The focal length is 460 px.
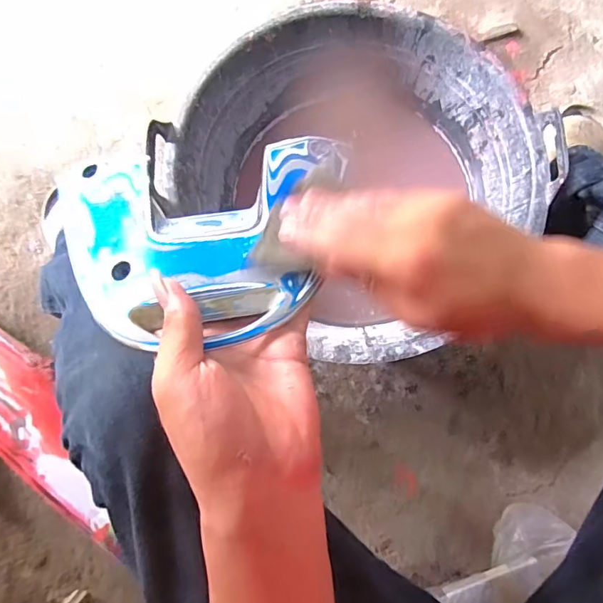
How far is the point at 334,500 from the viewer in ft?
2.179

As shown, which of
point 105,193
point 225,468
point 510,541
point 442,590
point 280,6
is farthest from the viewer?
point 280,6

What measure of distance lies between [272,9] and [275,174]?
2.232ft

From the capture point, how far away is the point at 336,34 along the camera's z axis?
0.627m

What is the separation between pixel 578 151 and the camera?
0.633 meters

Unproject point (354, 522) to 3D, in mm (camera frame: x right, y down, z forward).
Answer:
(76, 304, 661)

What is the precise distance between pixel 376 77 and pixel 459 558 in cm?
69.0

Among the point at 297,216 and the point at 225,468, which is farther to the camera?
the point at 297,216

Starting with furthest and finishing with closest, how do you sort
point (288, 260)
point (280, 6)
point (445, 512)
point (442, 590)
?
point (280, 6)
point (445, 512)
point (442, 590)
point (288, 260)

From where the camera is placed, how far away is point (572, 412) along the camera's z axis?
2.141ft

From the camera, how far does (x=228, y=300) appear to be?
0.273 m

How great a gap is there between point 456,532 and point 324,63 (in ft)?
2.254

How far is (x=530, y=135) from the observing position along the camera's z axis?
0.547m

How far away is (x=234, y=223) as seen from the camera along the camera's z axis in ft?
0.991

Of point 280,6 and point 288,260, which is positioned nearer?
point 288,260

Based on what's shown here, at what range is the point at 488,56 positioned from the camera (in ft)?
1.872

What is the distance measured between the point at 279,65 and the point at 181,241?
0.468 m

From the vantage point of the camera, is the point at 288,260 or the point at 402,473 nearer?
the point at 288,260

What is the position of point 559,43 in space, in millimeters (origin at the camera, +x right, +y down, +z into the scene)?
(466, -465, 771)

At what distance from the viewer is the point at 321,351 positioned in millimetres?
513

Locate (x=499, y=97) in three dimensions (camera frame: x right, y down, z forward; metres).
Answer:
(0.262, -0.270, 0.577)

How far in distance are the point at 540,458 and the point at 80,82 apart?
3.189 ft

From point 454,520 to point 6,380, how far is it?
0.620 metres
